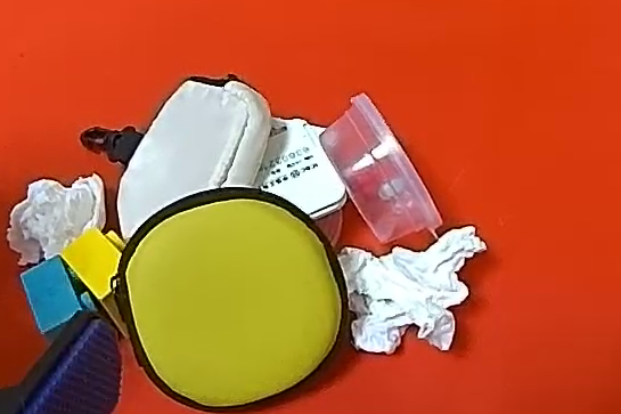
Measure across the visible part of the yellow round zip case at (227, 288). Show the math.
Real size ≈ 7.4 cm
Edges: (182, 198), (280, 394)
Size in pixels = √((280 − 182)² + (394 − 198)²) = 219 px
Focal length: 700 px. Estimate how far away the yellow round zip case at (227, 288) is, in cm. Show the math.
Distance from the camera = focal length × real size / size in pixels = 700 × 7.4 / 219 = 23.7 cm
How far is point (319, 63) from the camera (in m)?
0.363
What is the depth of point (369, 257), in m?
0.265
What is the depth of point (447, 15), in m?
0.385
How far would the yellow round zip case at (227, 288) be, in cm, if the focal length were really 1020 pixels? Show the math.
Distance from the camera = focal length × real size / size in pixels = 1020 × 7.4 / 219 = 34.5 cm
